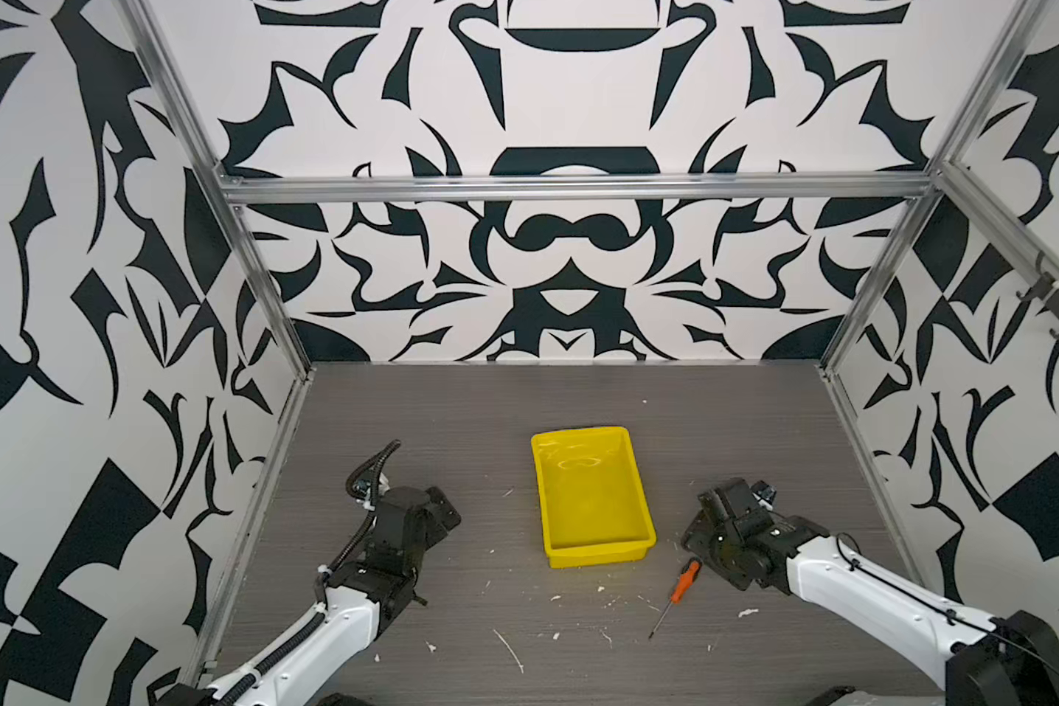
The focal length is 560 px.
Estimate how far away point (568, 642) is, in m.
0.861
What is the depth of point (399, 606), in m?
0.646
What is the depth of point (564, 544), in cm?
88.2
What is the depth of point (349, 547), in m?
0.674
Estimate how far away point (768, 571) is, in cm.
62.5
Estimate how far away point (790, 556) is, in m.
0.597
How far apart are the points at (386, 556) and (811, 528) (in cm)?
49.4
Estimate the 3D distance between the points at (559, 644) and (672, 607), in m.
0.186
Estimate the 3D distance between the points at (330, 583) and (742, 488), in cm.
49.8
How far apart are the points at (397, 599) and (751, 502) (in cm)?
44.0
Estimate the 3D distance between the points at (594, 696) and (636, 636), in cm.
11.0
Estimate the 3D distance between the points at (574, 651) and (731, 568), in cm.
28.3
